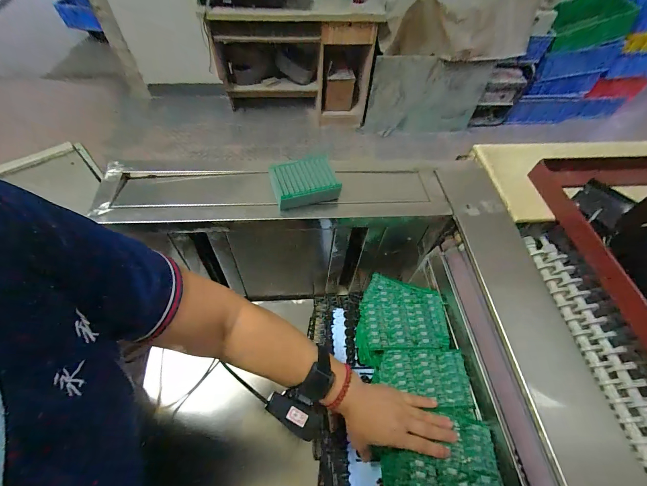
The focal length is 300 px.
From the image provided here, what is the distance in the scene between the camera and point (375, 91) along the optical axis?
238.4cm

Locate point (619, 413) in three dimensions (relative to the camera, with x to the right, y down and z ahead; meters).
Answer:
(0.418, 0.240, 0.422)

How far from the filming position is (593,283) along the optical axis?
534mm

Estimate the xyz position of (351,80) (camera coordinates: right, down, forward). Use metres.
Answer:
(0.201, -1.185, 2.187)

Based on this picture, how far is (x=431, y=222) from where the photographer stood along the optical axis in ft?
1.798

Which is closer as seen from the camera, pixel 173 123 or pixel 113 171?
pixel 113 171

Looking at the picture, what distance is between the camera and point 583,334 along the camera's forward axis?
0.487m

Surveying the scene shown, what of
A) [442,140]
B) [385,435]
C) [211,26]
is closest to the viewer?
[385,435]

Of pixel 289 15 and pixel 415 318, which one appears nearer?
pixel 415 318

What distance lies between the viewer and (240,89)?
225.2 centimetres

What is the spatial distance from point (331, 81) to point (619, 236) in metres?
2.161

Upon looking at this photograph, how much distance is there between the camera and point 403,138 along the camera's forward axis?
267.4 centimetres

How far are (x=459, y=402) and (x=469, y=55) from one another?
235.8 centimetres

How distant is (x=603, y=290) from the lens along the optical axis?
52.5 cm

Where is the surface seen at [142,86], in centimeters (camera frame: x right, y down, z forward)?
(-141.1, -121.4, 232.7)

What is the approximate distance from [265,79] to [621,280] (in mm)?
2344

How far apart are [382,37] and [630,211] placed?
6.730 ft

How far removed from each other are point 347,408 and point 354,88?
91.61 inches

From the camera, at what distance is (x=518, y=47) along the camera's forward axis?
2163 millimetres

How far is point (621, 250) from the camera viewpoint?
502 mm

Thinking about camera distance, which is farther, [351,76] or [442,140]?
[442,140]

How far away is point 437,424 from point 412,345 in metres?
0.118

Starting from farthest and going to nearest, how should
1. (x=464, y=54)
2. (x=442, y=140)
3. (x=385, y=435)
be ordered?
1. (x=442, y=140)
2. (x=464, y=54)
3. (x=385, y=435)
